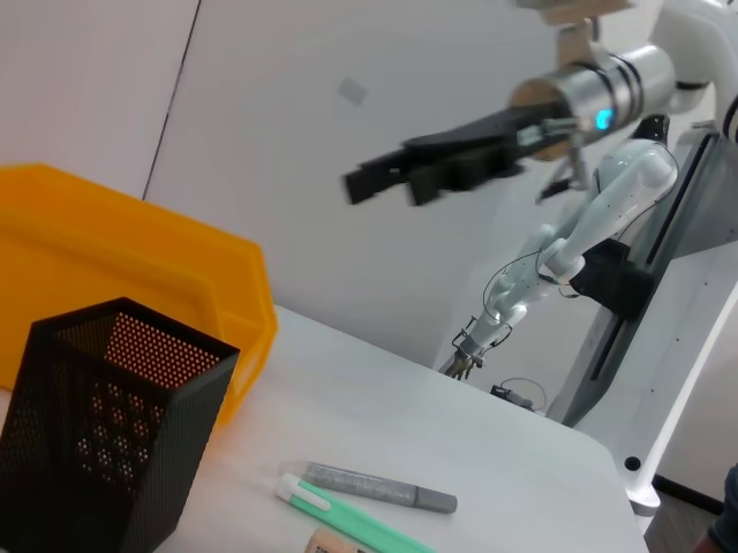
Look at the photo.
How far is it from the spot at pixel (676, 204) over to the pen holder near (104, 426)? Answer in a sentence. The 3D distance between the spot at pixel (676, 204) and the pen holder near (104, 426) comes to 74.1 inches.
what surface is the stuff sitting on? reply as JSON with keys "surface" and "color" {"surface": "tabletop", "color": "white"}
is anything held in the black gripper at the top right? Nothing visible in it
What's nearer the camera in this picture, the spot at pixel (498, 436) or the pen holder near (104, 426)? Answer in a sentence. For the spot at pixel (498, 436) versus the pen holder near (104, 426), closer to the camera is the pen holder near (104, 426).
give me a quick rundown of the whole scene A black mesh container stands in front of an orange plastic bin on the left, with a grey marker-like item and a mint green and white tool lying near the bottom. A blurry black gripper reaches in from the upper right. Another white robot arm is mounted on a stand in the background.
